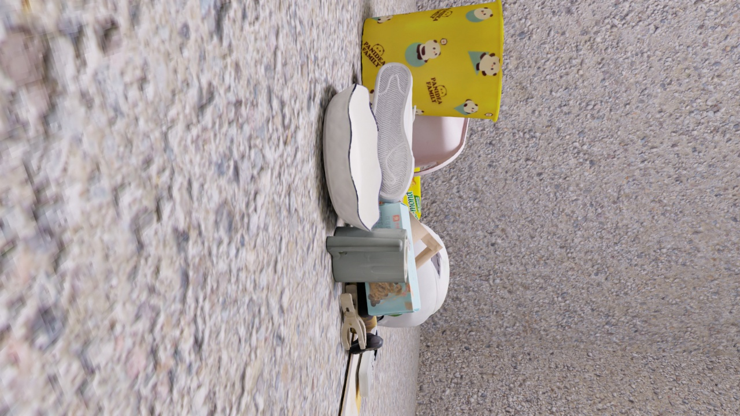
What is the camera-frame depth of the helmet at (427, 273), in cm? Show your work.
Edge pixels: (432, 229), (386, 327)
Actual size across the line of sight ≈ 24.1 cm
Size in the image = √((432 - 386)² + (327 - 229)²) = 108 px
Focal length ≈ 530 px
Depth = focal length × actual size / size in the image = 530 × 24.1 / 108 = 118.3 cm
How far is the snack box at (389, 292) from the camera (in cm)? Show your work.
Edge pixels: (383, 203), (396, 315)
Actual size across the line of sight ≈ 18.0 cm
Size in the image = √((396 - 383)² + (315 - 203)²) = 113 px
Depth = focal length × actual size / size in the image = 530 × 18.0 / 113 = 84.4 cm
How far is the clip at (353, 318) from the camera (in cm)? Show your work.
Edge pixels: (347, 285), (350, 348)
Actual size across the line of sight ≈ 10.0 cm
Size in the image = √((350 - 347)² + (348 - 285)²) = 63 px
Depth = focal length × actual size / size in the image = 530 × 10.0 / 63 = 84.1 cm
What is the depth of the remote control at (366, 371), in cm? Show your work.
Edge pixels: (368, 350), (364, 398)
Actual size across the line of sight ≈ 9.0 cm
Size in the image = √((368 - 364)² + (398 - 350)²) = 48 px
Depth = focal length × actual size / size in the image = 530 × 9.0 / 48 = 99.4 cm
